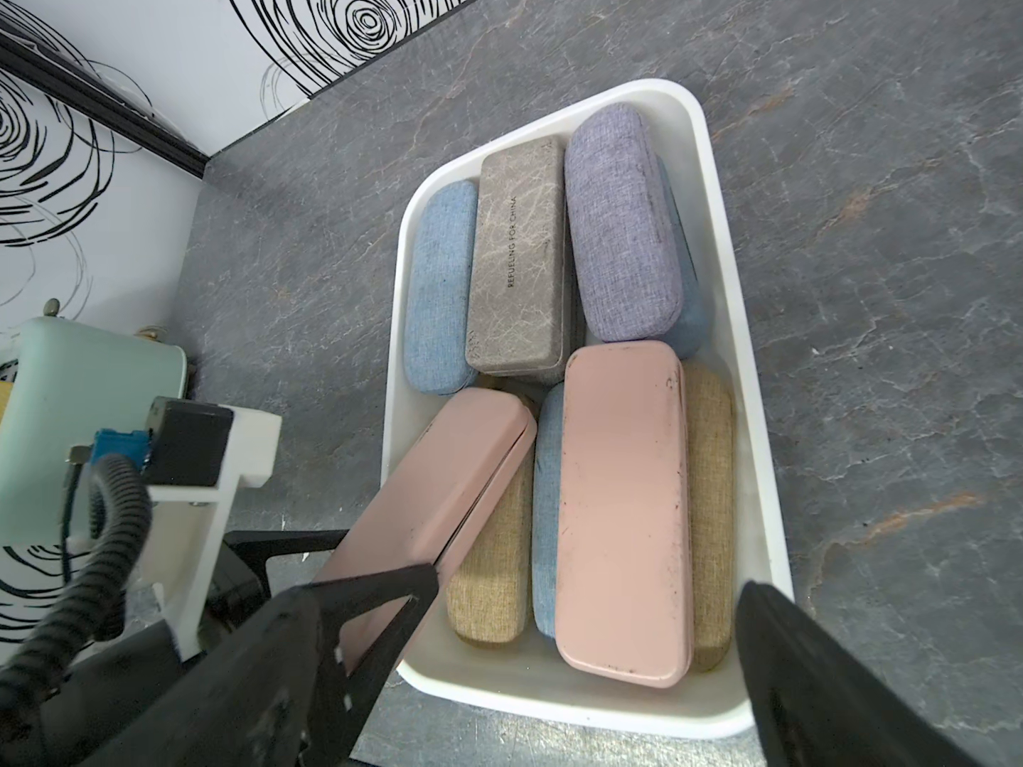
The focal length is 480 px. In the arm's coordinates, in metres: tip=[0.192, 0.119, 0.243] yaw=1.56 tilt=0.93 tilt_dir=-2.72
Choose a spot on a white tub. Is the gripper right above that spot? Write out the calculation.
White tub: at (519, 679)
Going straight down, the gripper lands at: (713, 560)
Offset right in the image ≈ -0.111 m
Offset up in the image ≈ -0.062 m
Image right, in the arm's axes = (cos(yaw), sin(yaw)) = (cos(1.56), sin(1.56)) = (0.011, 1.000)
Image up, in the arm's axes = (-sin(yaw), cos(yaw)) = (-1.000, 0.011)
Move = offset right * image right + offset up * image up = -0.111 * (0.011, 1.000) + (-0.062) * (-1.000, 0.011) = (0.061, -0.112) m
Goal = tip + move = (0.192, 0.119) + (0.061, -0.112) = (0.253, 0.007) m
Length of the move = sqrt(0.061^2 + (-0.112)^2) = 0.128 m
Lined up (within 0.02 m)? 0.128 >= 0.02, so no
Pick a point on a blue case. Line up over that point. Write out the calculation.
Blue case: at (438, 368)
Going straight down, the gripper lands at: (713, 560)
Offset right in the image ≈ -0.164 m
Offset up in the image ≈ 0.114 m
Image right, in the arm's axes = (cos(yaw), sin(yaw)) = (cos(1.56), sin(1.56)) = (0.011, 1.000)
Image up, in the arm's axes = (-sin(yaw), cos(yaw)) = (-1.000, 0.011)
Move = offset right * image right + offset up * image up = -0.164 * (0.011, 1.000) + 0.114 * (-1.000, 0.011) = (-0.116, -0.163) m
Goal = tip + move = (0.192, 0.119) + (-0.116, -0.163) = (0.076, -0.044) m
Length of the move = sqrt((-0.116)^2 + (-0.163)^2) = 0.200 m
Lined up before moving (within 0.02 m)? 0.200 >= 0.02, so no
